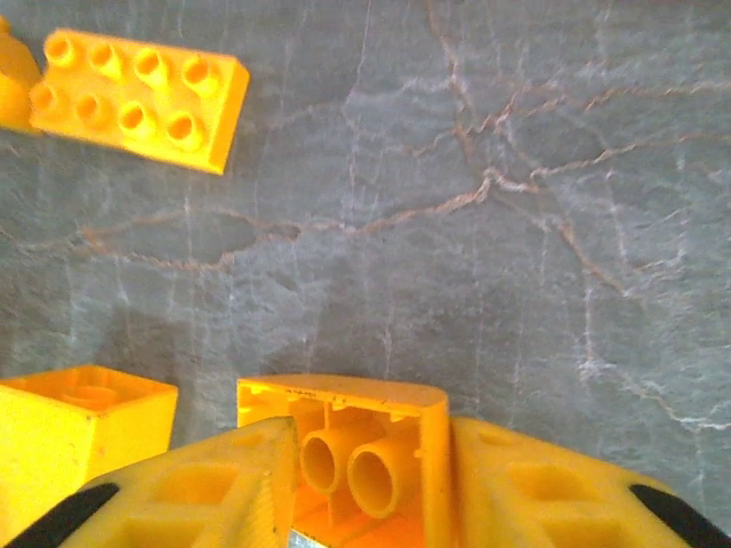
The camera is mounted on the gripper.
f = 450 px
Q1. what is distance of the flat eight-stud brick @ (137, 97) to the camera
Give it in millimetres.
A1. Maybe 129 mm.

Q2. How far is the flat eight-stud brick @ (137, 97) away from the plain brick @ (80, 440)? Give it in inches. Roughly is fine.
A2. They're about 4 in apart.

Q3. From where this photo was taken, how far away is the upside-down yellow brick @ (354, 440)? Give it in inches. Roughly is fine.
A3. 4 in or so.

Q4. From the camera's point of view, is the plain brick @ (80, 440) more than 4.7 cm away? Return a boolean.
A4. True

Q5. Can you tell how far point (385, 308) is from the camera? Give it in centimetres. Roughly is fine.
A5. 12 cm, roughly.

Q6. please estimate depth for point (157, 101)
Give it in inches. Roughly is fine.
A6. Approximately 5 in.

